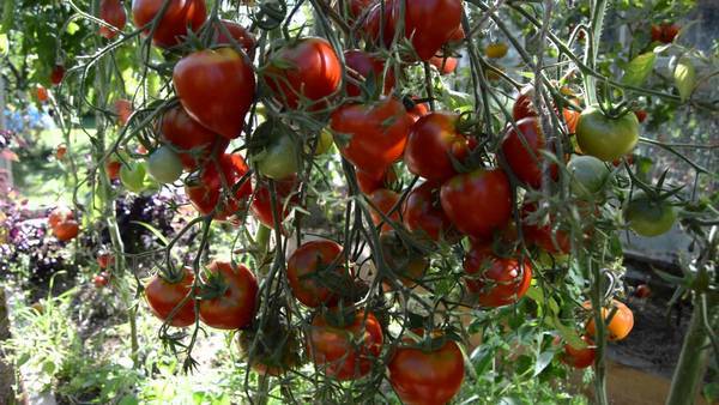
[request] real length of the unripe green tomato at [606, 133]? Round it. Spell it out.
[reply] Six centimetres
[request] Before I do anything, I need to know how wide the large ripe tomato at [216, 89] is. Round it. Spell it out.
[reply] Seven centimetres
